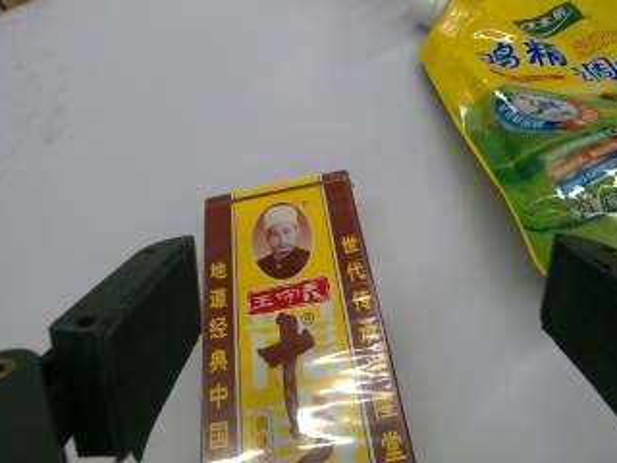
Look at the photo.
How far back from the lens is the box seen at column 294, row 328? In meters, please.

It's roughly 0.134 m from the lens.

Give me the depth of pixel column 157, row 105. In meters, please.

Maybe 0.249 m.

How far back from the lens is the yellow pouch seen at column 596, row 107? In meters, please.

0.167 m.

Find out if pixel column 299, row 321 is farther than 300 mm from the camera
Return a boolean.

false

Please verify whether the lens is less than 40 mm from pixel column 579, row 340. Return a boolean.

false

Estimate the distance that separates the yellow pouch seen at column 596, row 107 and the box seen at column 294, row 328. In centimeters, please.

Around 15.3 cm.

